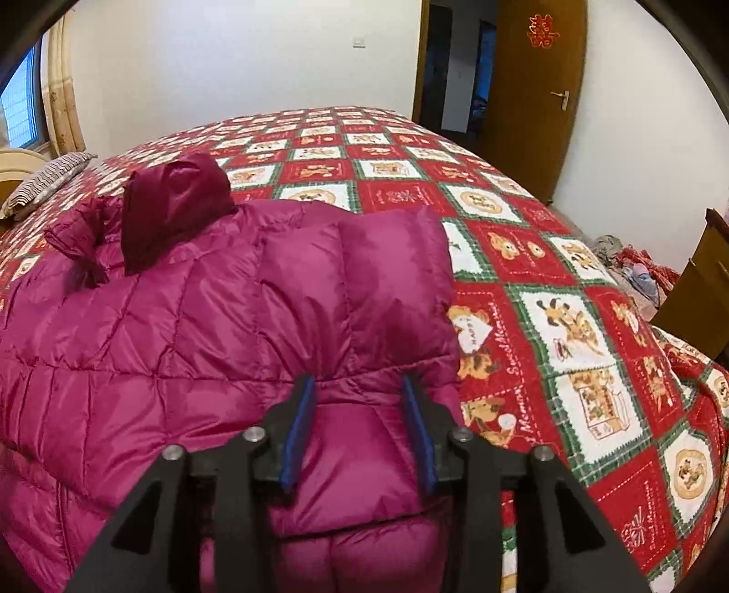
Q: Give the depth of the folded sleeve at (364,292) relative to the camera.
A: The estimated depth of the folded sleeve at (364,292) from the camera is 5.1 inches.
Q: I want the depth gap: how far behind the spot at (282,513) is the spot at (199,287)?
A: The distance from the camera to the spot at (199,287) minus the distance to the spot at (282,513) comes out to 2.0 inches.
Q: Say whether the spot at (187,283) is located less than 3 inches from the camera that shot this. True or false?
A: False
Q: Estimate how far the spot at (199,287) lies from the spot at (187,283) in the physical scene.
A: In the real scene, the spot at (187,283) and the spot at (199,287) are separated by 0.4 inches, point to point.
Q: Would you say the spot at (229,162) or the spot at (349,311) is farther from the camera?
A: From the camera's viewpoint, the farther of the spot at (229,162) and the spot at (349,311) is the spot at (229,162).
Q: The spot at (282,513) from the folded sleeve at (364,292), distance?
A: The distance of the spot at (282,513) from the folded sleeve at (364,292) is about 3.9 inches.
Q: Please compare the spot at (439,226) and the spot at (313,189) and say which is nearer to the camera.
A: Out of the spot at (439,226) and the spot at (313,189), closest to the camera is the spot at (439,226).
